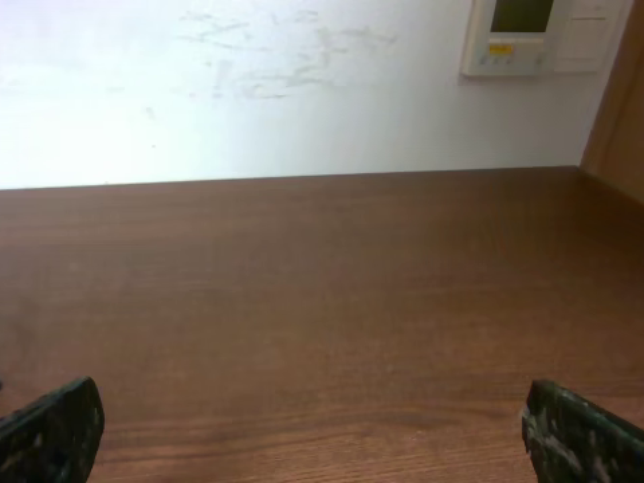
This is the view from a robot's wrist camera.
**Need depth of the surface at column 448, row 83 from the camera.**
62cm

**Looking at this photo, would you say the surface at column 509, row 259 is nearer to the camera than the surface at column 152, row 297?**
no

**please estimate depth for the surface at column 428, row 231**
52cm

